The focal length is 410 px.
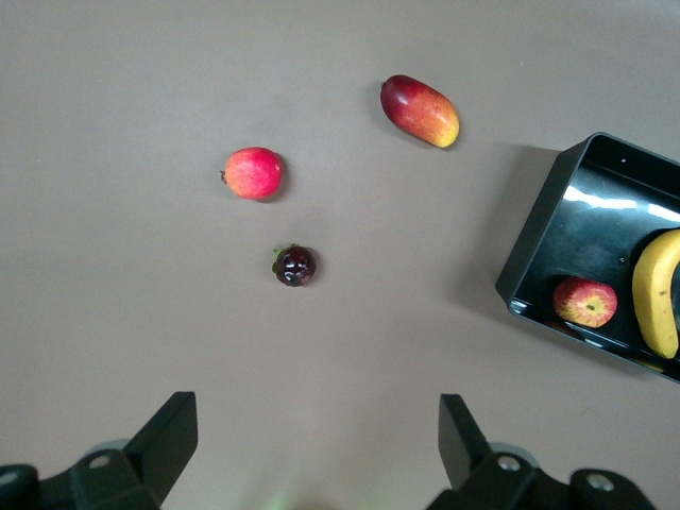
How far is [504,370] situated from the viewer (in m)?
0.635

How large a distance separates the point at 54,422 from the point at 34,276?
26.2 cm

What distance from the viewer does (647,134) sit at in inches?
22.40

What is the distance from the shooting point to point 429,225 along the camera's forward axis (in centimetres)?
61.3

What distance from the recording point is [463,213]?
606 mm

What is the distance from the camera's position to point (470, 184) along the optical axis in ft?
1.966

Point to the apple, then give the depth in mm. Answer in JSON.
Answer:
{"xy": [584, 302], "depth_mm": 543}

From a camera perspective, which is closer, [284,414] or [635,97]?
[635,97]

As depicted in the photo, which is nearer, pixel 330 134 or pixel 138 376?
pixel 330 134

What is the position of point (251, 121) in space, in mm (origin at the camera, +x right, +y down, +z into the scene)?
(-137, -206, 613)

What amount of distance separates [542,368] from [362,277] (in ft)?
1.013

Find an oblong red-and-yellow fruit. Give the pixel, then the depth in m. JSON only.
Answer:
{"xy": [420, 109], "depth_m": 0.537}

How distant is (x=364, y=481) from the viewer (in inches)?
26.95

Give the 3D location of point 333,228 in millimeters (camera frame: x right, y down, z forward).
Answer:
(-16, -46, 626)

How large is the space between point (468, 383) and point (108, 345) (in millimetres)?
594

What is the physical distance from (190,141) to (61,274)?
0.316m

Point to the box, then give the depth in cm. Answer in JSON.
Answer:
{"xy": [538, 239], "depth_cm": 52.1}

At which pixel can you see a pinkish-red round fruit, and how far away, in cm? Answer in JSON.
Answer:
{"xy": [252, 172], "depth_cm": 55.9}

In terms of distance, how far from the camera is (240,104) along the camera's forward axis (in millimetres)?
611

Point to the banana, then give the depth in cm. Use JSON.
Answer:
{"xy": [658, 292], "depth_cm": 55.2}

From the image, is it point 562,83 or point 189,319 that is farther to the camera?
point 189,319

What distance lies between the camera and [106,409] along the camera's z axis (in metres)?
0.708

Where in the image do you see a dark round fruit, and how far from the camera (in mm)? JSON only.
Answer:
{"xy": [294, 266], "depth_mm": 592}
